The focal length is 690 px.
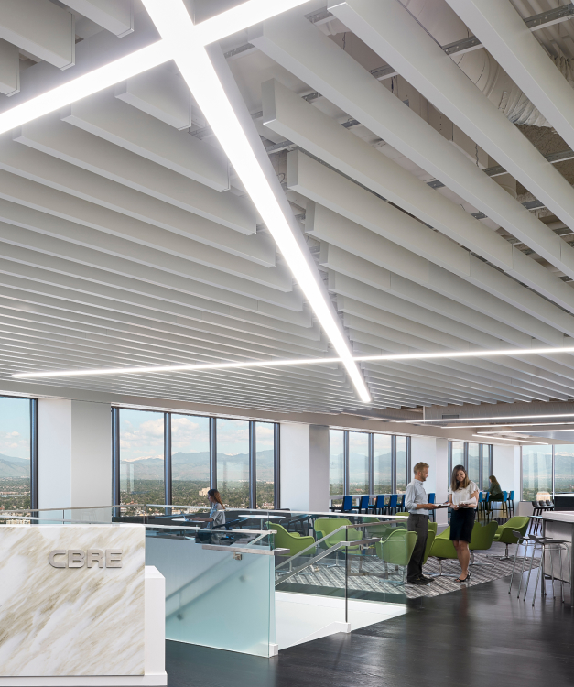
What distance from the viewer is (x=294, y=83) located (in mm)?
2979

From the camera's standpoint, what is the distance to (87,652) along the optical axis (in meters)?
3.49

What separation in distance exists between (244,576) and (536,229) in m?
3.72

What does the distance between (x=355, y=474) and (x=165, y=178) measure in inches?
723

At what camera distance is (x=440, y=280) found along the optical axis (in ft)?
17.0

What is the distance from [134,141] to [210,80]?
57 cm

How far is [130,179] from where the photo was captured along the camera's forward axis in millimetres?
3336

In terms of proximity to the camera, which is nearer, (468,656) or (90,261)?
(90,261)

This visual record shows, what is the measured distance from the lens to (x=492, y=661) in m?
5.35

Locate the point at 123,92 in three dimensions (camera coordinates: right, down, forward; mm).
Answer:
(-620, -952, 2602)

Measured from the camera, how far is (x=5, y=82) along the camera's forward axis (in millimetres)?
2648

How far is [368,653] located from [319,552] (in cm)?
152

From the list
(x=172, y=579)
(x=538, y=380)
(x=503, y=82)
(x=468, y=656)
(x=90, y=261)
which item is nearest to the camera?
(x=503, y=82)

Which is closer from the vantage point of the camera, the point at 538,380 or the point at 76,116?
the point at 76,116

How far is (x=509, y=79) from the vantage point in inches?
140

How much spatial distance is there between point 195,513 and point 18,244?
8.00 meters

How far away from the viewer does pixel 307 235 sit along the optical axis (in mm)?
4688

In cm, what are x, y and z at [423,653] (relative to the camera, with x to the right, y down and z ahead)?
(112, 254, 563)

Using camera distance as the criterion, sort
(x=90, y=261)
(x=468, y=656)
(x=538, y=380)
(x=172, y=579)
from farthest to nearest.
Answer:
(x=538, y=380)
(x=172, y=579)
(x=468, y=656)
(x=90, y=261)

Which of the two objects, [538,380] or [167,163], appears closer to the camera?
[167,163]

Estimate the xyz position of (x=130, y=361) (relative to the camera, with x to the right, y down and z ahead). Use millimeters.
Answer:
(-1935, 221, 8492)

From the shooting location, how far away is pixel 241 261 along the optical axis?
4.79m

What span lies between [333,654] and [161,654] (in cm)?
247
